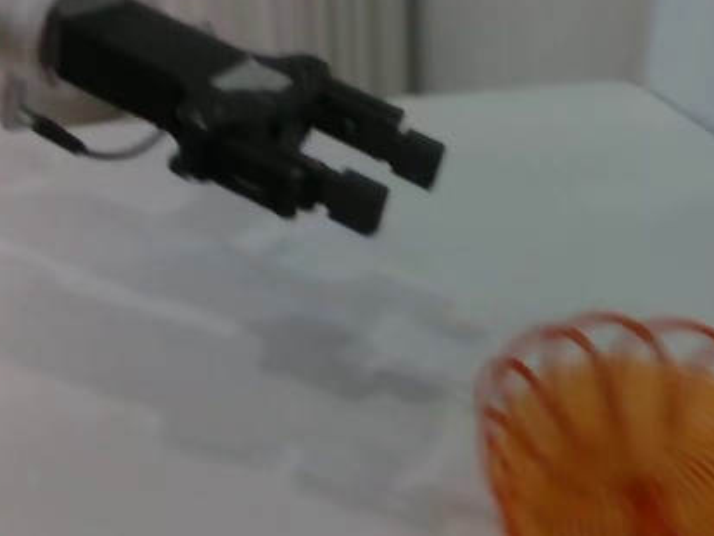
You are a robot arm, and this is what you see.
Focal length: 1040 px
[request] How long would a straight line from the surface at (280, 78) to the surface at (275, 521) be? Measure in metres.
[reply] 0.161 m
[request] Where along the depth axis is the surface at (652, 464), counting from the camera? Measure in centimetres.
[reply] 39.1 cm
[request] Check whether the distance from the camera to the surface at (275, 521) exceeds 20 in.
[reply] No
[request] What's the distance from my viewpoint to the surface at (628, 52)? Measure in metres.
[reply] 0.875 m
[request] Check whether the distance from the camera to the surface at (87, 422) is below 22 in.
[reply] Yes
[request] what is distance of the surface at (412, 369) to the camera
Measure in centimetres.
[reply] 46.4 cm
